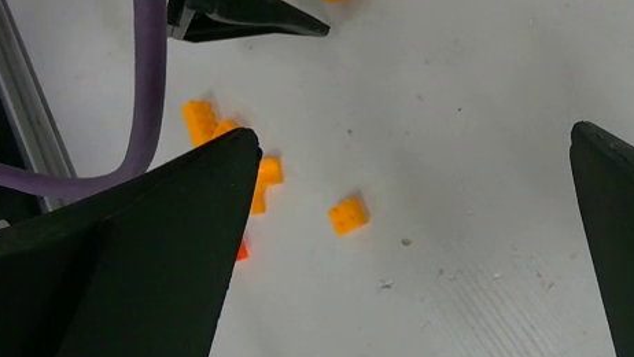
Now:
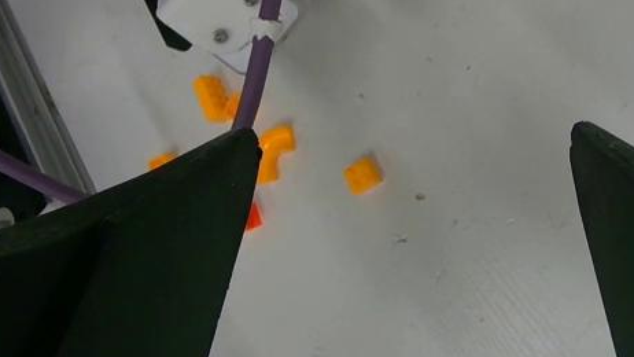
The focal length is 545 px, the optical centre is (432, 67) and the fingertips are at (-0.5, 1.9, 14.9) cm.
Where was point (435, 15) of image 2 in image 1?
[426, 51]
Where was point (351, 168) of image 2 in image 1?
[336, 208]
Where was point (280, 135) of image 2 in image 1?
[268, 167]
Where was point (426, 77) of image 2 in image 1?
[415, 116]
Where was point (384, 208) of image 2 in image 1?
[369, 251]
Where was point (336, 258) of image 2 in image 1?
[320, 300]
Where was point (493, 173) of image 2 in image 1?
[482, 222]
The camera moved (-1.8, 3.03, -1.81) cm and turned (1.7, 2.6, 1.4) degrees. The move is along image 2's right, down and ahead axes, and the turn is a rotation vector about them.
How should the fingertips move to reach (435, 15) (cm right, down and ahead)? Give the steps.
Match in image 1: (426, 51)
Lens distortion: small
Without the rotation = (426, 51) rotated by (-1.7, -2.6, -1.4) degrees = (401, 68)
Parallax in y = 68 - 15 = 53 px
Pixels from centre = 68 - 67 = 1 px
Depth = (focal length × move down - pixels from centre × move ahead) / parallax = (545 × 3.03 - 1 × (-1.81)) / 53 = (1651.35 - (-1.81)) / 53 = 1653.16 / 53 = 31.2 cm
Right of the camera = (x - centre x) × depth / focal length = (435 - 432) × 31.2 / 545 = 0.2 cm
Down from the camera = (y - centre y) × depth / focal length = (15 - 67) × 31.2 / 545 = -3.0 cm
Offset = (right, down, depth) - fingertips = (0.2, -3.0, 31.2) - (-0.5, 1.9, 14.9) = (0.7, -4.9, 16.3) cm
Between the fingers? no
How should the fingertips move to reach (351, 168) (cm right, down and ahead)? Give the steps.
Match in image 1: (336, 208)
Lens distortion: small
Without the rotation = (336, 208) rotated by (-1.7, -2.6, -1.4) degrees = (313, 229)
Parallax in y = 229 - 168 = 61 px
Pixels from centre = 229 - 67 = 162 px
Depth = (focal length × move down - pixels from centre × move ahead) / parallax = (545 × 3.03 - 162 × (-1.81)) / 61 = (1651.35 - (-293.22)) / 61 = 1944.57 / 61 = 31.9 cm
Right of the camera = (x - centre x) × depth / focal length = (351 - 432) × 31.9 / 545 = -4.7 cm
Down from the camera = (y - centre y) × depth / focal length = (168 - 67) × 31.9 / 545 = 5.9 cm
Offset = (right, down, depth) - fingertips = (-4.7, 5.9, 31.9) - (-0.5, 1.9, 14.9) = (-4.2, 4.0, 17.0) cm
Between the fingers? no
